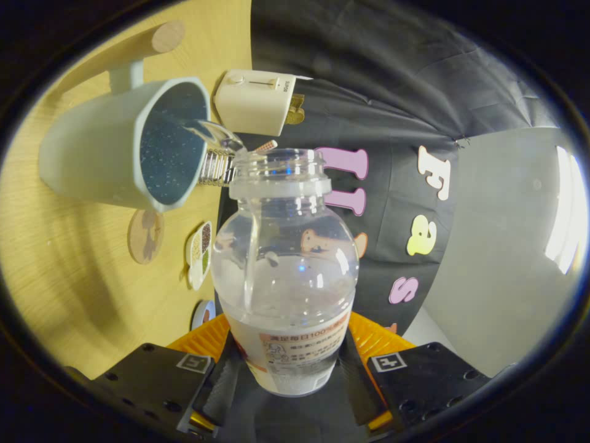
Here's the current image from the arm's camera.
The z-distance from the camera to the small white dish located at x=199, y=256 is 0.397 m.
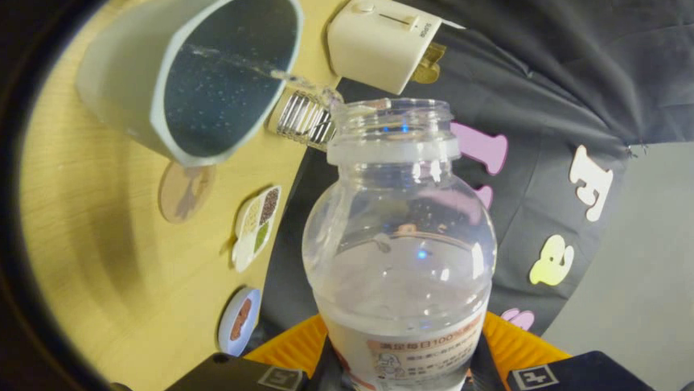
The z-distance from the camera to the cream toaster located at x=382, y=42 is 0.323 m.
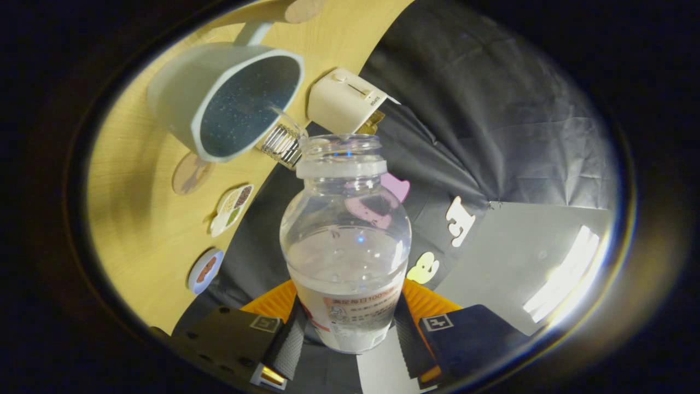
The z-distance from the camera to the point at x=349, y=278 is 0.072 m.
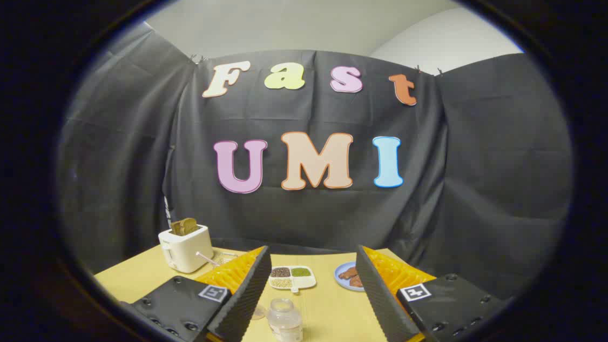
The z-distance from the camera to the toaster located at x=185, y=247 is 0.431 m.
